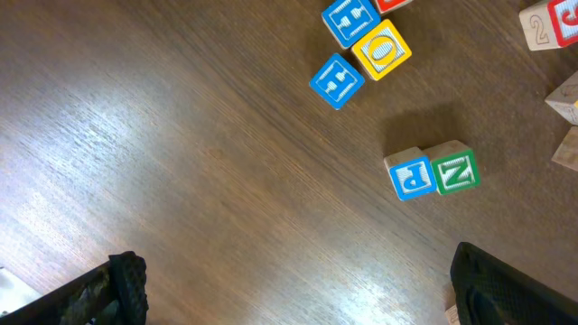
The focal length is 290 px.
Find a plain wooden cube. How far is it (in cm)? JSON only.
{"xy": [563, 98], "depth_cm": 20.5}
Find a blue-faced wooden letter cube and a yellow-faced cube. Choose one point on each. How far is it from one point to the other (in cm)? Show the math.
Blue-faced wooden letter cube: at (338, 80), depth ~ 21.5 cm
Yellow-faced cube: at (382, 50), depth ~ 20.5 cm
Gap across the image ~ 3.5 cm
Depth gap = 21.5 - 20.5 = 1.0 cm
Total distance = sqrt(gap across the image**2 + depth gap**2) = sqrt(3.5**2 + 1.0**2) = 3.6 cm
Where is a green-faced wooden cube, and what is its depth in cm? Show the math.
Pixel: (450, 156)
Edges: (445, 142), (461, 189)
Size in the image = sqrt((461 - 445)**2 + (189 - 142)**2) = 50 px
True size ~ 3.9 cm
Distance from the camera = focal length * true size / size in the image = 290 * 3.9 / 50 = 22.6 cm
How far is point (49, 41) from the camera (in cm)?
27.7
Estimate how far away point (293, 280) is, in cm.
31.1
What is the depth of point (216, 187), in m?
0.293
